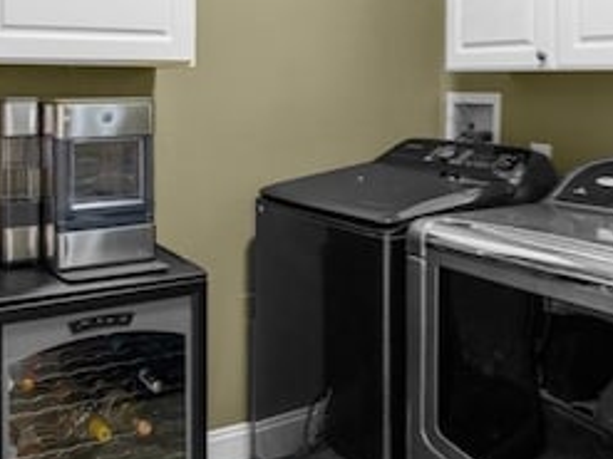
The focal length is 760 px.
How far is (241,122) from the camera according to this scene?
2.65m

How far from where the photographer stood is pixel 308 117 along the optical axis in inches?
110

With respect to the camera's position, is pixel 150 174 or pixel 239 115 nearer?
pixel 150 174

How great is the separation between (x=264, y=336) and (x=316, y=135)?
75 cm

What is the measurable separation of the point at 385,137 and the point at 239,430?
1.20 meters

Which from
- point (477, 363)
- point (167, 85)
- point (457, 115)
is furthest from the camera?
point (457, 115)

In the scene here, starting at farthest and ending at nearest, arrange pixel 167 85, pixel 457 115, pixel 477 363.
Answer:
pixel 457 115, pixel 167 85, pixel 477 363

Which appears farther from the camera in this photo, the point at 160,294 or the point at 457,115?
the point at 457,115

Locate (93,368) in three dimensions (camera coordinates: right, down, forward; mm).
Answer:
(-538, 336, 1938)

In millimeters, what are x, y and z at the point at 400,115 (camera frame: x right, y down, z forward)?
(366, -461, 2997)

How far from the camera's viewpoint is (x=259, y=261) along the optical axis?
264cm

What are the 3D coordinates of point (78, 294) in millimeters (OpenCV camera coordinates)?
(-551, 147, 1829)

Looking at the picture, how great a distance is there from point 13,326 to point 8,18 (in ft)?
2.47

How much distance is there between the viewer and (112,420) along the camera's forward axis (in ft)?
6.55

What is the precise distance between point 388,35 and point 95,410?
5.79ft

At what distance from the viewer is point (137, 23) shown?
2.00 m

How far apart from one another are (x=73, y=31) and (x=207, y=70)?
0.69 m

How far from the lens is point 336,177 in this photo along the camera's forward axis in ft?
8.38

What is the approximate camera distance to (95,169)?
1993mm

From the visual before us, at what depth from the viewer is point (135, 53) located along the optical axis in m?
2.01

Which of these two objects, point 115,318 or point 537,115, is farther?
point 537,115

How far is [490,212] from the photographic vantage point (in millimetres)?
2065

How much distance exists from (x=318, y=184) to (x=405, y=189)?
12.0 inches
